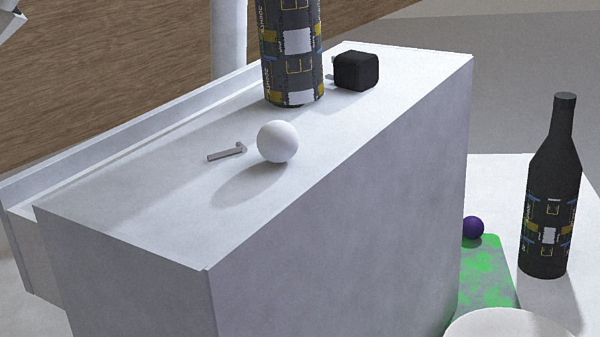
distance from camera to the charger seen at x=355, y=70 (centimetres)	65
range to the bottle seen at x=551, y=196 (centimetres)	91
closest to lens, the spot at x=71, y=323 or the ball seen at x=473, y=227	spot at x=71, y=323
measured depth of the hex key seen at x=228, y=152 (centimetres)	54
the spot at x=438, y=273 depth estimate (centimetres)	81
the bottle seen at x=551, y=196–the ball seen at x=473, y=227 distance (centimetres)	18
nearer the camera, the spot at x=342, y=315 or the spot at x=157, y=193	spot at x=157, y=193
